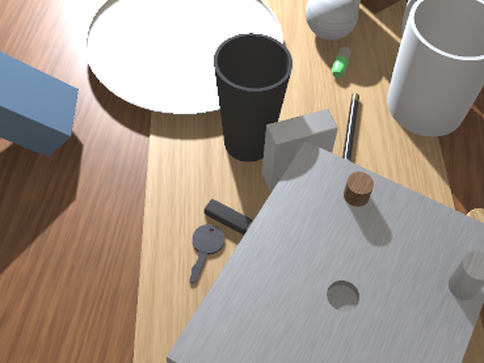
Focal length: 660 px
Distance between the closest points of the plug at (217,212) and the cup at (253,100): 0.053 m
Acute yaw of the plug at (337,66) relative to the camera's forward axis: 16°
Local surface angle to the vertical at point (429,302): 90°
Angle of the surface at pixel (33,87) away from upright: 50°
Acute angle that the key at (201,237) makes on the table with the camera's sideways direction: 81°
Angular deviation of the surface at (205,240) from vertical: 90°
